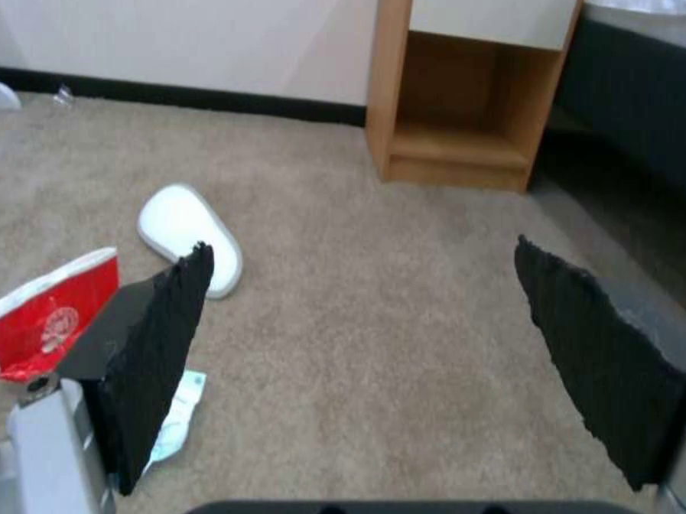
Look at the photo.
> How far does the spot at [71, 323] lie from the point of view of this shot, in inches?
18.5 in
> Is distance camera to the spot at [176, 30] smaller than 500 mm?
no
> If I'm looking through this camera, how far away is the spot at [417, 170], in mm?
961 mm
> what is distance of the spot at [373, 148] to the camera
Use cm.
104.2 cm
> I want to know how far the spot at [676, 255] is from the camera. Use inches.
34.2 in
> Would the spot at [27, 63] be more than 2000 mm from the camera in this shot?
no
